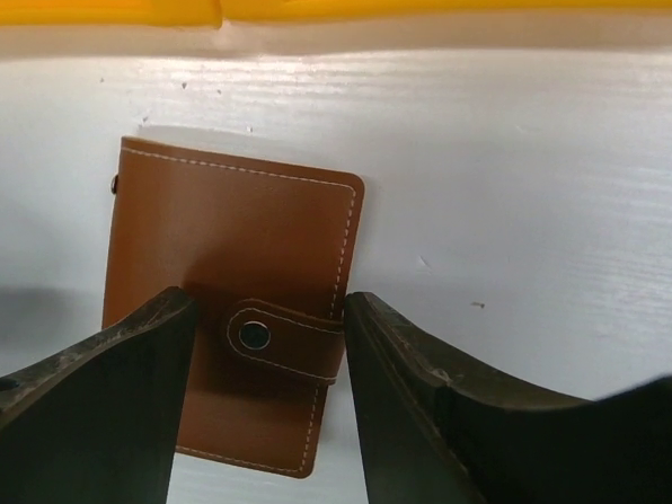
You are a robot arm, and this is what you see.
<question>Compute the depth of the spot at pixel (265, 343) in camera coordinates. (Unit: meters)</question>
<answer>From the viewpoint of this photo, the spot at pixel (265, 343) is 0.154 m away.</answer>
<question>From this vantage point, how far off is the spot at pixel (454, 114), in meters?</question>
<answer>In this image, the depth of the spot at pixel (454, 114) is roughly 0.151 m.</answer>
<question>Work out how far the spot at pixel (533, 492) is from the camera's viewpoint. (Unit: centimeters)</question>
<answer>The distance from the camera to the spot at pixel (533, 492) is 5.3 cm.</answer>
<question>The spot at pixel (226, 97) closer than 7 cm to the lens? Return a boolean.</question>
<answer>False</answer>
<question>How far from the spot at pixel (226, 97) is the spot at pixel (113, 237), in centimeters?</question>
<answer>Measured in 3D, the distance from the spot at pixel (113, 237) to the spot at pixel (226, 97) is 5.8 cm.</answer>
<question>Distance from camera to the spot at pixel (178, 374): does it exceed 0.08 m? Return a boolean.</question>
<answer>True</answer>
